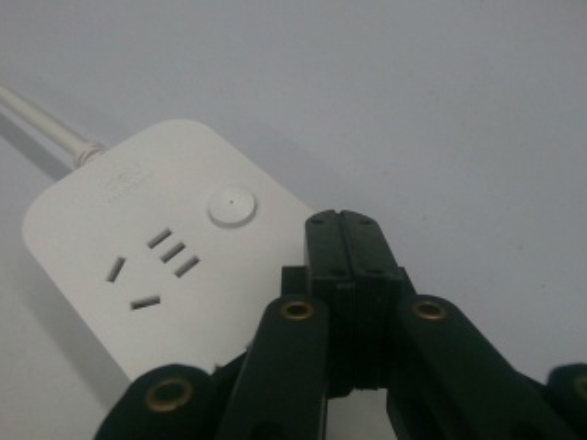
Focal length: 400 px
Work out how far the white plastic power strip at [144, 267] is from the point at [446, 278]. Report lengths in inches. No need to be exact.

4 inches.

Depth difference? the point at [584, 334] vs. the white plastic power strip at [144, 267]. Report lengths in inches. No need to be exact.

1 inch.

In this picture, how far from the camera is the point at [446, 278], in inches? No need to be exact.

6 inches.

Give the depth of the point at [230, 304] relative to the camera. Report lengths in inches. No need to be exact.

4 inches.

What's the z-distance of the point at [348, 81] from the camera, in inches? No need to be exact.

8 inches.

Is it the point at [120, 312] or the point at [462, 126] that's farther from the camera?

The point at [462, 126].

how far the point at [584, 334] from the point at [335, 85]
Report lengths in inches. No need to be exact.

6 inches.

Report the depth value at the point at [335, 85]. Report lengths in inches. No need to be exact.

8 inches.

